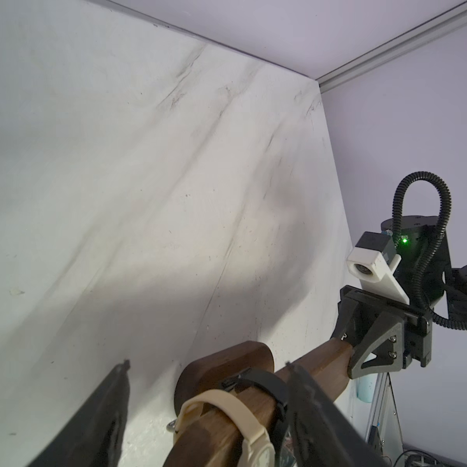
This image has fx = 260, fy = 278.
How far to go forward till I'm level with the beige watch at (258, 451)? 0.4 in
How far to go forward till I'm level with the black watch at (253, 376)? 2.4 in
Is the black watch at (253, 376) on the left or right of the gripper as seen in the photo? right
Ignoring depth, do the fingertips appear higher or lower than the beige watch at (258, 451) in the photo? higher
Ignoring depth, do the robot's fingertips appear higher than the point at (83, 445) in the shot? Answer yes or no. yes
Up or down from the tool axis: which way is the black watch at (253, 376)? down
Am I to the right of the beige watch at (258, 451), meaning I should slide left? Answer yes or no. no
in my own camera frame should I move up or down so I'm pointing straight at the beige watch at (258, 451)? down
